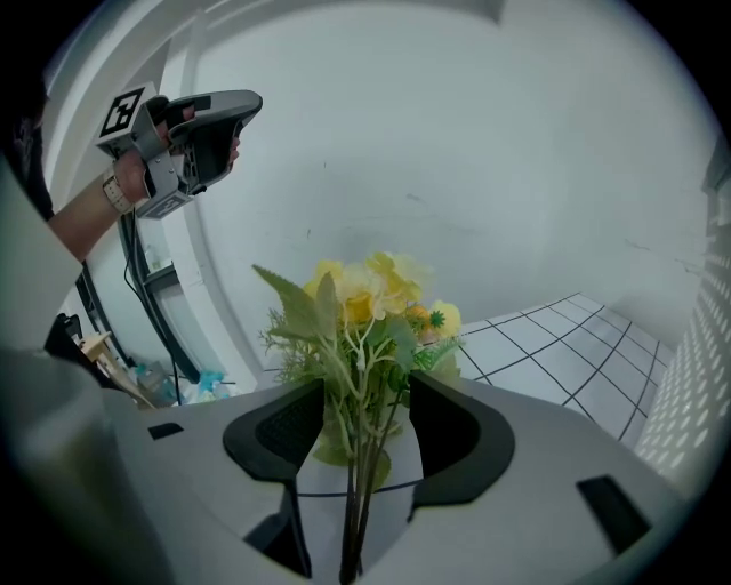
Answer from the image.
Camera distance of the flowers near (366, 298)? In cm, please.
11.8 centimeters.
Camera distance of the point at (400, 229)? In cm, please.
37.3 centimeters.
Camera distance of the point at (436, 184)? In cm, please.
33.1 centimeters.
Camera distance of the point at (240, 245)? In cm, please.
37.6 centimeters.
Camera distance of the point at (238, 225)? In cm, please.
35.5 centimeters.
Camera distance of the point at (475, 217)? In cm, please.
36.1 centimeters.
